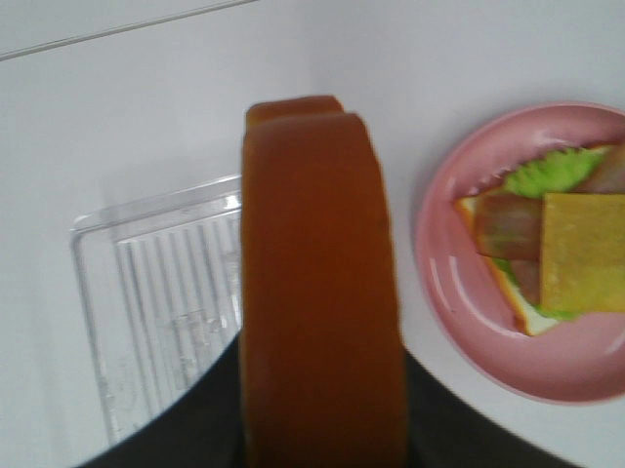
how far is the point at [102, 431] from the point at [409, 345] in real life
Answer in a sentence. That's roughly 23.2 centimetres.
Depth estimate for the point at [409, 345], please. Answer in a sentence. The point at [409, 345] sits about 35.6 centimetres away.
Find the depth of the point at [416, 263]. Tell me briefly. About 36.0 centimetres from the camera.
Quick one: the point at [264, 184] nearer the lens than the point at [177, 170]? yes
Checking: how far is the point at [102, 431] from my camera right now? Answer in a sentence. It's roughly 35.2 centimetres from the lens.
